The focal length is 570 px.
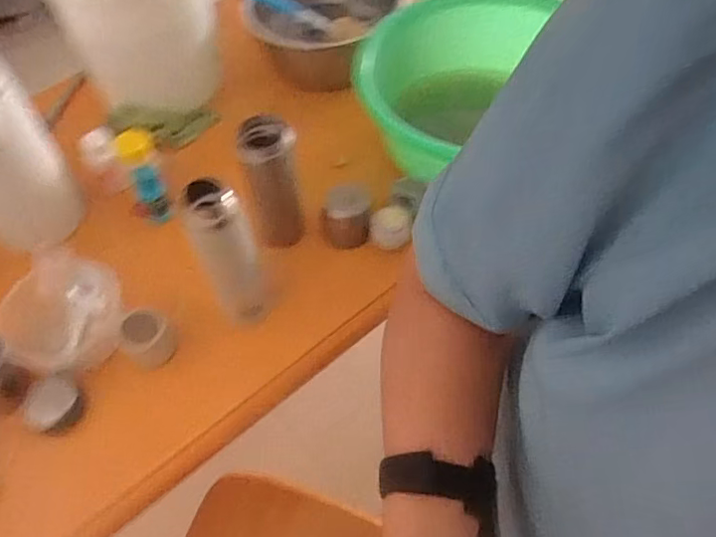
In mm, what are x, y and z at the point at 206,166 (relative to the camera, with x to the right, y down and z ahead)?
(-260, -170, 973)

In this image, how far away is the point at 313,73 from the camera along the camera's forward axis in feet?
3.263

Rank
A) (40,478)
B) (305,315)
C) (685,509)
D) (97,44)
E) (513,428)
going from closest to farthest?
(685,509) → (513,428) → (40,478) → (305,315) → (97,44)

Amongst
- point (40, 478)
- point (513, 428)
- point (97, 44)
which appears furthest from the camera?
point (97, 44)

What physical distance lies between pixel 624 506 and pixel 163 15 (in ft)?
2.857

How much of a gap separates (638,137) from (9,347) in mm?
706

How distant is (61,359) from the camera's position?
68.0 cm

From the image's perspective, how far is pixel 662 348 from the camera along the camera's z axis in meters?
0.215

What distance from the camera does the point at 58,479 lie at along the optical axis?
0.646 meters

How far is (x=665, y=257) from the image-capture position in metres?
0.205

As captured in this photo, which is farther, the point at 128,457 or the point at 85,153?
the point at 85,153

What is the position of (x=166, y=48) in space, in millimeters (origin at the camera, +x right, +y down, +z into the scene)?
(-303, -343, 914)

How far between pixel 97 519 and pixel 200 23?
71.7cm

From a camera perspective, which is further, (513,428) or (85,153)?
(85,153)

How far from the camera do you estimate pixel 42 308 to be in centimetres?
69.6

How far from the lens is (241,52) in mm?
946

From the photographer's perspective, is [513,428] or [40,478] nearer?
[513,428]

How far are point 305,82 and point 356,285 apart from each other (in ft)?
1.316

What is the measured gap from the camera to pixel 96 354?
2.295 ft

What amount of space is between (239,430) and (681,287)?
0.602 meters

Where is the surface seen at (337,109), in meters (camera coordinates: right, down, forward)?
(-0.038, -0.261, 0.987)

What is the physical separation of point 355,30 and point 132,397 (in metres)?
0.718

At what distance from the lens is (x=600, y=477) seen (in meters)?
0.256
